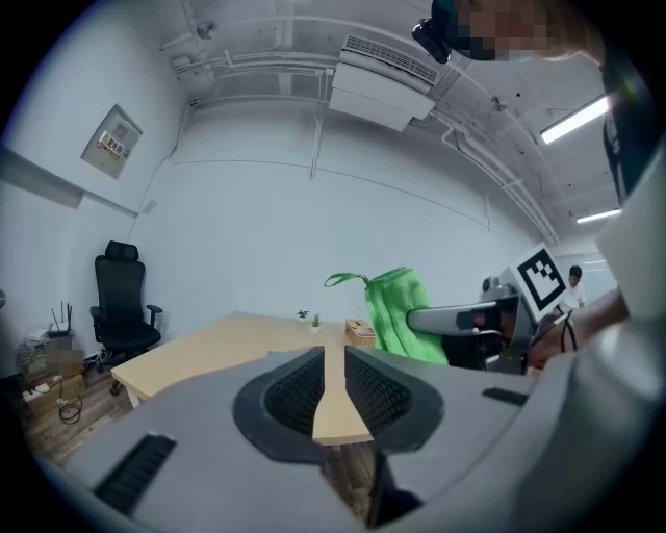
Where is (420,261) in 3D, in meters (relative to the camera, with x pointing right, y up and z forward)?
(0.886, 0.046, 1.467)

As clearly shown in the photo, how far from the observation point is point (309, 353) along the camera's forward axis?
94mm

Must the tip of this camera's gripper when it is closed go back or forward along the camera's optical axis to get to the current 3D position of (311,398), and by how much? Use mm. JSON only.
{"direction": "back", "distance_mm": 25}

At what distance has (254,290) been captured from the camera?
121.0cm

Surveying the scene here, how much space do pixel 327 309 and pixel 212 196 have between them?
1519mm

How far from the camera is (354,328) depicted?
0.843 metres

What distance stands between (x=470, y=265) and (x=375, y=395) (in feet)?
7.464

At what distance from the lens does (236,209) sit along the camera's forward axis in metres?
1.243

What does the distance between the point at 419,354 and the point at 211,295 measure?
1521 mm

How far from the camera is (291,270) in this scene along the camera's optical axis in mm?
1276

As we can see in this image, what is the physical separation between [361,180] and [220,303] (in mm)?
1747

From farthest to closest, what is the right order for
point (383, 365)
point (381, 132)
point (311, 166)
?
1. point (381, 132)
2. point (311, 166)
3. point (383, 365)

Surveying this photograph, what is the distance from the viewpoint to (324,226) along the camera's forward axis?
135.0 centimetres

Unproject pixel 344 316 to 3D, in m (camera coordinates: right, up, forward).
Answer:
(0.098, -0.434, 1.301)

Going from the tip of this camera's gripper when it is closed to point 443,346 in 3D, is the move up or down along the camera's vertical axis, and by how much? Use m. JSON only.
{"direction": "down", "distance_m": 0.052}

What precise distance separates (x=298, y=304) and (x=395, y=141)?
220.6 centimetres

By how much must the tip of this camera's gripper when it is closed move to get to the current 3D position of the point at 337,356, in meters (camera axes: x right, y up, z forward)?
(0.011, -0.359, 0.546)

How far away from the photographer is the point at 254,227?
1.256m

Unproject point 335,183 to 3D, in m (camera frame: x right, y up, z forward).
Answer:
(0.021, 0.797, 1.406)

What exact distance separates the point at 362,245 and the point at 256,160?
53.22 inches

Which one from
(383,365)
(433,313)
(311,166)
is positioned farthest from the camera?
(311,166)

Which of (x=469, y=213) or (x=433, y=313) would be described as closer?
(x=433, y=313)

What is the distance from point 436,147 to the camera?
67.32 inches

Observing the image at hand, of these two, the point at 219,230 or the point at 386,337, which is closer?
the point at 386,337

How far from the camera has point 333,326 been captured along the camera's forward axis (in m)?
1.158

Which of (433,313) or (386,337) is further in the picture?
(386,337)

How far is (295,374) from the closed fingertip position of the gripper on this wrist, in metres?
0.048
